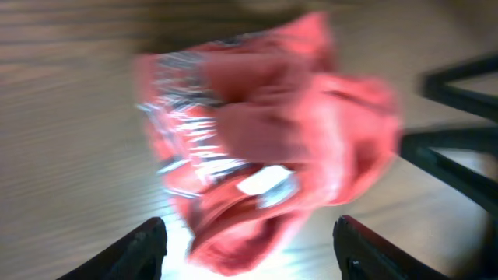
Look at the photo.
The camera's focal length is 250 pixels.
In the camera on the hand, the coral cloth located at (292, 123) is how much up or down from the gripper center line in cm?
Up 1.3 centimeters.
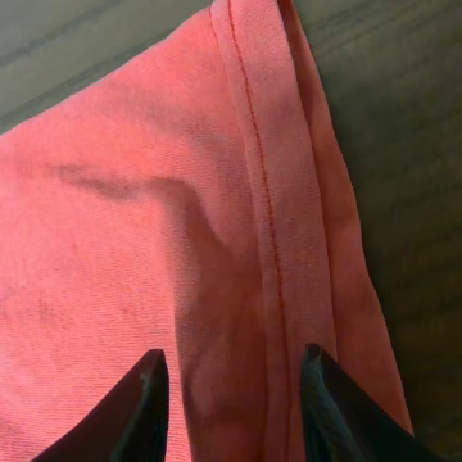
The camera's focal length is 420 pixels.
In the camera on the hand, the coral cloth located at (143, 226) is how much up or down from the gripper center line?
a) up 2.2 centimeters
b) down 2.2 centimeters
a) up 2.2 centimeters
